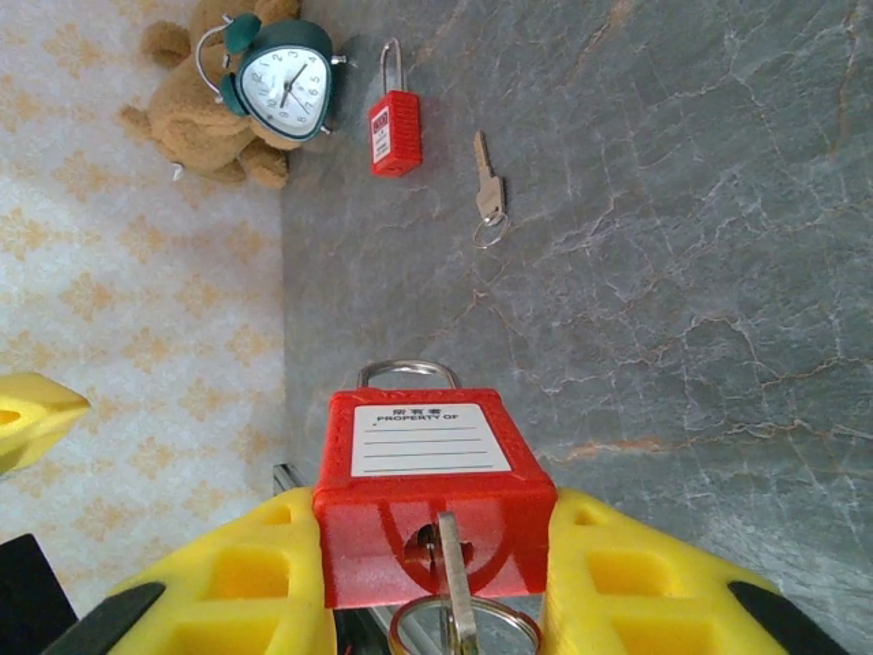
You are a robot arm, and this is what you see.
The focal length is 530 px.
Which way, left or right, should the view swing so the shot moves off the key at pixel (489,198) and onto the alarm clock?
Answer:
left
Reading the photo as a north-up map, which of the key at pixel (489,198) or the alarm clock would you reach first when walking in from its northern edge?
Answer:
the alarm clock
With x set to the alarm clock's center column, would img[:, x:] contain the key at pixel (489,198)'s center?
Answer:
yes
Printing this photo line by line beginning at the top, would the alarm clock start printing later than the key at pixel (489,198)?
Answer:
no
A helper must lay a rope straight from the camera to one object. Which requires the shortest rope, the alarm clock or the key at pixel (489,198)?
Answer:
the key
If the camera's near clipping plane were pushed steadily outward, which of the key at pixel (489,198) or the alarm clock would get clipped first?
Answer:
the key
